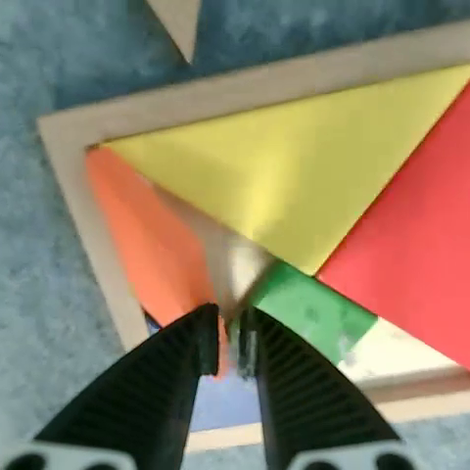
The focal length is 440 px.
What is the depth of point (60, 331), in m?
0.149
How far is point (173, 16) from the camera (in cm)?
10.4
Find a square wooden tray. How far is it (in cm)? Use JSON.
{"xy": [70, 207], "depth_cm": 12.3}
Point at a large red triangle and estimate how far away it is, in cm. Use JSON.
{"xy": [423, 255], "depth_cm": 12.5}
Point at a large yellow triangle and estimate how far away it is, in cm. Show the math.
Location: (297, 170)
Opposite edges: (289, 102), (324, 263)
Apparent size = sqrt((324 - 289)**2 + (263 - 102)**2) = 165 px
Real size ~ 4.5 cm
Depth = focal length * real size / apparent size = 440 * 4.5 / 165 = 12.0 cm
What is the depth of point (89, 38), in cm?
11.4
